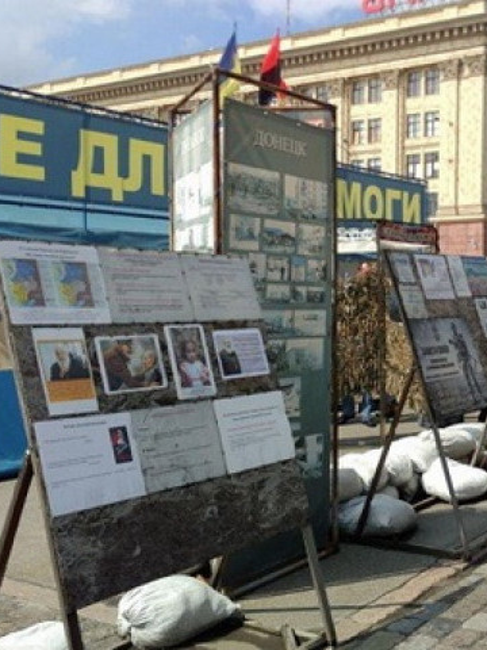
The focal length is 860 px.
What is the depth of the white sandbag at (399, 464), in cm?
677.3
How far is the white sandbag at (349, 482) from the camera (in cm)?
614.1
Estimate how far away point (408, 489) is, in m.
6.89
